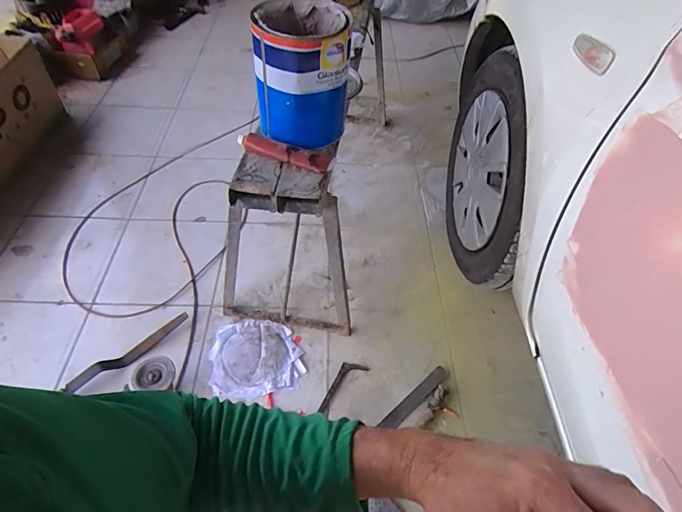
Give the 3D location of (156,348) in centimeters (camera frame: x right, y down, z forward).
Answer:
(-45.0, 22.6, 102.9)

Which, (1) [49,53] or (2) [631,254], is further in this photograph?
(1) [49,53]

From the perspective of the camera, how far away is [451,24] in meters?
2.453

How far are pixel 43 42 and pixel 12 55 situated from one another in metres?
0.424

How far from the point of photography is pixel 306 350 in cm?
105.3

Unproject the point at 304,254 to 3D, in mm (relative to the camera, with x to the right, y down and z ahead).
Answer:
(-108, -5, 1248)

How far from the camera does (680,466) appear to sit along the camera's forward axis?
0.417 metres

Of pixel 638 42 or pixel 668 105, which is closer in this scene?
pixel 668 105

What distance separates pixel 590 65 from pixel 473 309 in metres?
0.705

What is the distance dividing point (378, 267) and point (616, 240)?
780 mm

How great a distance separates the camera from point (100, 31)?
7.735 ft

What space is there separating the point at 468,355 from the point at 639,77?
733 millimetres

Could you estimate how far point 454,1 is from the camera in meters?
2.312

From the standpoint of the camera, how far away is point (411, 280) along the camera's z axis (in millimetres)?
1222

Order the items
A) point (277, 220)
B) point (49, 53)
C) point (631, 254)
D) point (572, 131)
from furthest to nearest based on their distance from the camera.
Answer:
1. point (49, 53)
2. point (277, 220)
3. point (572, 131)
4. point (631, 254)

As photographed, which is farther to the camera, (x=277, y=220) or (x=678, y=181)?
(x=277, y=220)

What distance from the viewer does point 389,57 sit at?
2.112 meters

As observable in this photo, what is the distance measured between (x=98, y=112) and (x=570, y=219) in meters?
1.952

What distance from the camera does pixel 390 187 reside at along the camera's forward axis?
4.985 feet

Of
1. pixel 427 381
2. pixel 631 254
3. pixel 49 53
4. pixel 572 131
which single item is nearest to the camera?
pixel 631 254

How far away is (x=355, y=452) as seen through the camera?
31.5cm

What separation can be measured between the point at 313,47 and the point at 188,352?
2.468ft

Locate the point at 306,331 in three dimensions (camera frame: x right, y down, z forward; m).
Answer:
(-0.090, 0.193, 1.085)
